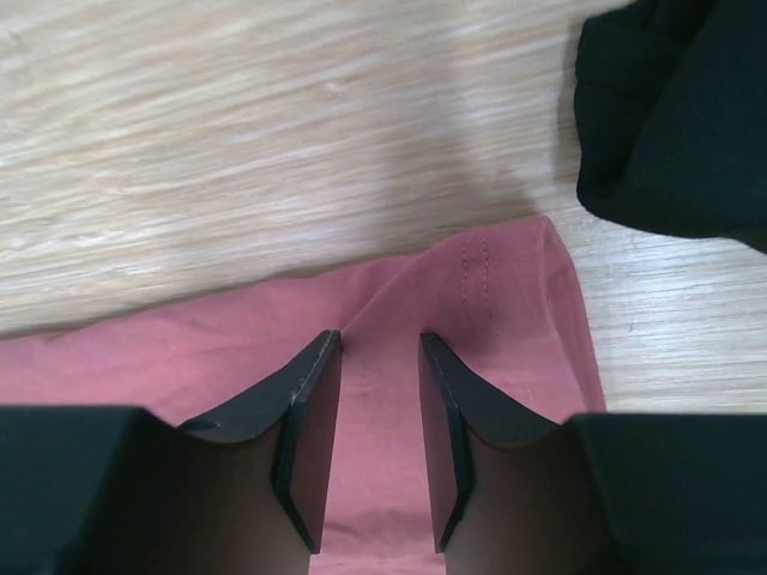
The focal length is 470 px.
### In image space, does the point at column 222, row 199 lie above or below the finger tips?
The point at column 222, row 199 appears above the finger tips in the image.

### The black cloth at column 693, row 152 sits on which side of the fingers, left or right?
From what I can see, right.

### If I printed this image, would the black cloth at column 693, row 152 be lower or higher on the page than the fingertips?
In the image, the black cloth at column 693, row 152 appears higher than the fingertips.

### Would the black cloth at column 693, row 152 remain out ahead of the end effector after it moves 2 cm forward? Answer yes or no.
no

